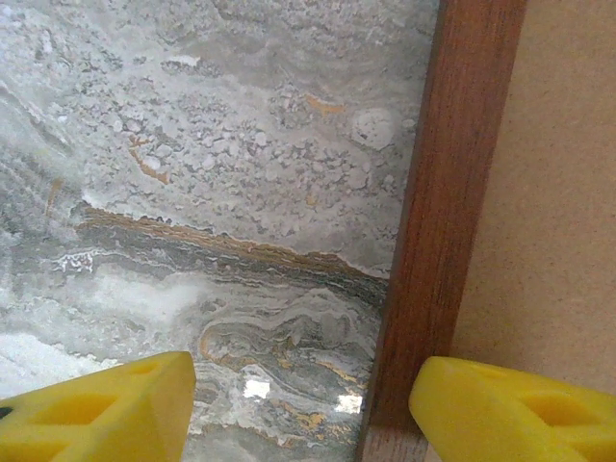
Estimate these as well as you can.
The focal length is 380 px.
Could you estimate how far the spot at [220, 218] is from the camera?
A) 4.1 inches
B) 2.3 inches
A
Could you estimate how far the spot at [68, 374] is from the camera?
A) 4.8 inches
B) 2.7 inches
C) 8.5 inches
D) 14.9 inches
A
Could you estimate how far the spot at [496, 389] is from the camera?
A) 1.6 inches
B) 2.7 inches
B
